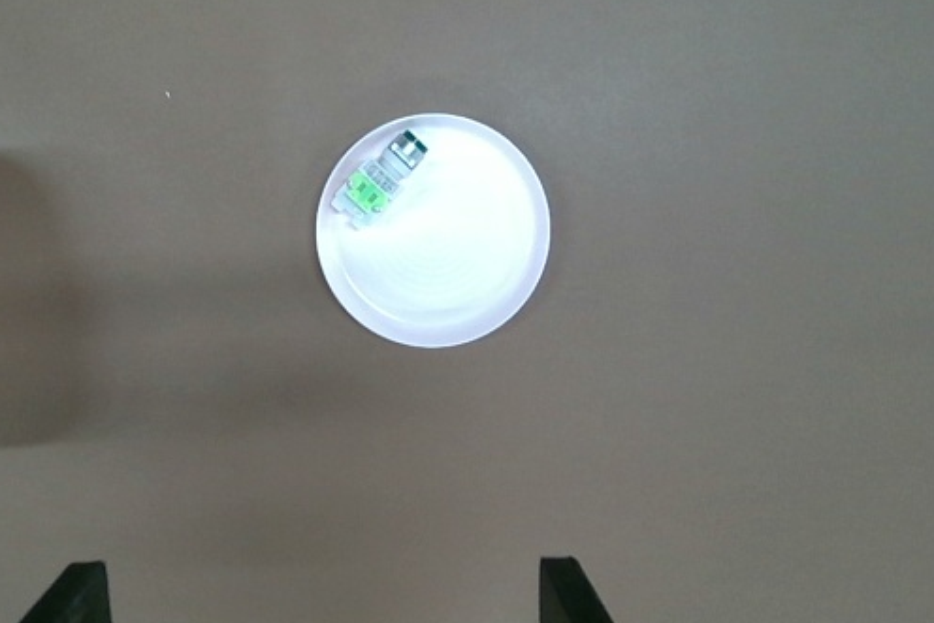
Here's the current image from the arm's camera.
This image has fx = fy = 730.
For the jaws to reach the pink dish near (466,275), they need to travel 90 mm to the right, 35 mm up and 437 mm forward.
